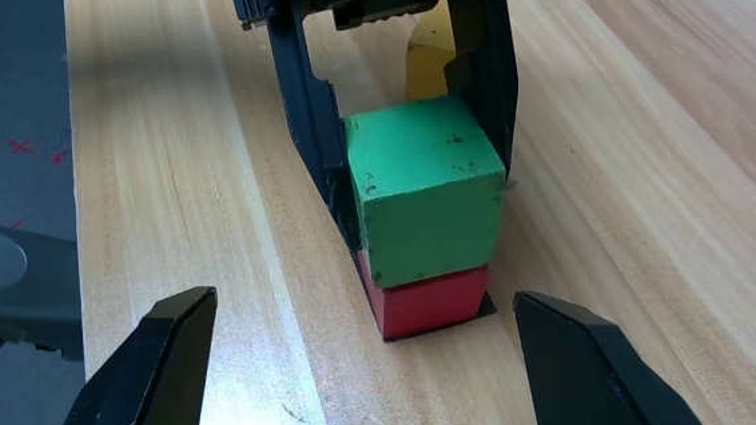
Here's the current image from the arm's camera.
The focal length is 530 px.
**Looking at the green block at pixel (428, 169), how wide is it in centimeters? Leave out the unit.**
4.0

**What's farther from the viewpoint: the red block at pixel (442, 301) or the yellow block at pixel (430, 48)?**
yellow block

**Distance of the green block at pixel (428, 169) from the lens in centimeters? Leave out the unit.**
14.5

